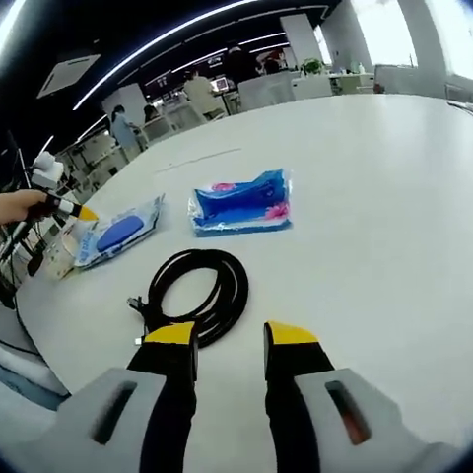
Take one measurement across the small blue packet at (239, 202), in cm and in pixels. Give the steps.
Real span ≈ 13.4 cm
Opposite edges: (189, 207), (288, 199)
Span in pixels = √((288 - 189)² + (207 - 199)²) = 99 px
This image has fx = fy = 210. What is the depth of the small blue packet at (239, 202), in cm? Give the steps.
Distance = focal length × real span / span in pixels = 210 × 13.4 / 99 = 28.4 cm
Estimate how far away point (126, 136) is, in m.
3.24
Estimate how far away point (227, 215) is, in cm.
27.6
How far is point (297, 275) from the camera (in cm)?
17.5
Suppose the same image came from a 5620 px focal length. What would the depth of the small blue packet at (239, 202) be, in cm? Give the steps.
Distance = focal length × real span / span in pixels = 5620 × 13.4 / 99 = 760.7 cm
